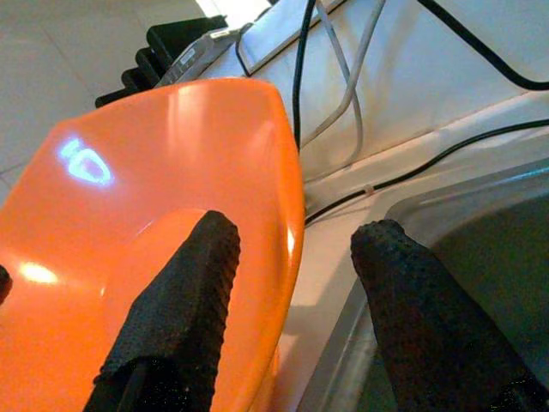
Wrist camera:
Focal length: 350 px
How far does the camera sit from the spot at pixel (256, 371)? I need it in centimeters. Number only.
9.0
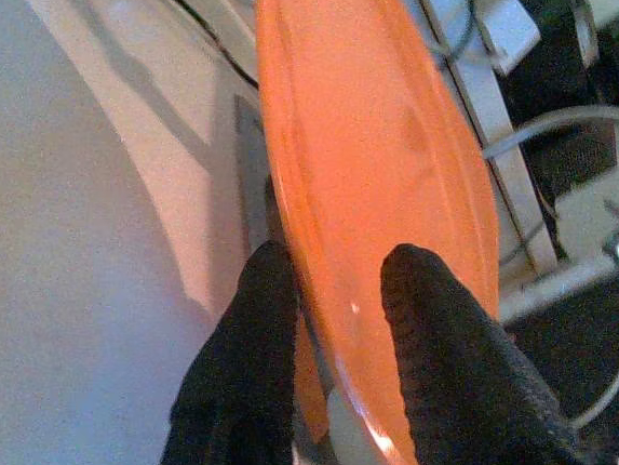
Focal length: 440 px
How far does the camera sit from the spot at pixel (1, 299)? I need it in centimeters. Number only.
12.1
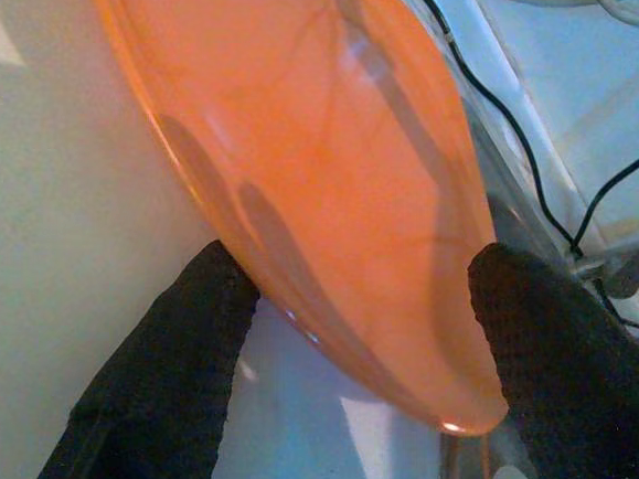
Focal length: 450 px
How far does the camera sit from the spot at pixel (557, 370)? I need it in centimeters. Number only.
6.9
